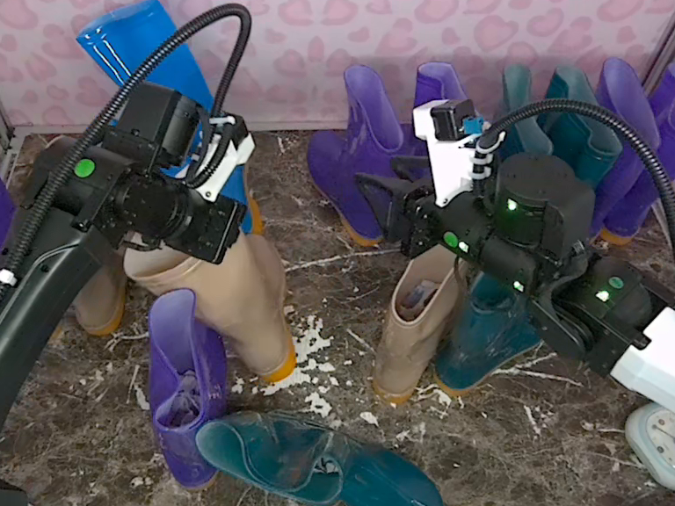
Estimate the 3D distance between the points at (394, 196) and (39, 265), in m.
0.315
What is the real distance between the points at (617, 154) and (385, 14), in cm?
43.3
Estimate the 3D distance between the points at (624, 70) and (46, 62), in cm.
93.1
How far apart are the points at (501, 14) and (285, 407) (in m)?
0.716
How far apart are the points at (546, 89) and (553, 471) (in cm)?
51.7
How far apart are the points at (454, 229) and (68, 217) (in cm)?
33.3
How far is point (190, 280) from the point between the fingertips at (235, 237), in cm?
7.4
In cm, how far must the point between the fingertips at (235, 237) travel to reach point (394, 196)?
20.9
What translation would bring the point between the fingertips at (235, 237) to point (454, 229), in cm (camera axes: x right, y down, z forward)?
20.8, -1.9, -14.5
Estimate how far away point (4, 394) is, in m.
0.442
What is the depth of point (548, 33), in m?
1.123
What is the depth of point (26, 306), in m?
0.445
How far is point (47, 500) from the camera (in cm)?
82.4
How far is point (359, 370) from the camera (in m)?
0.931
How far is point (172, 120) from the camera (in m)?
0.567
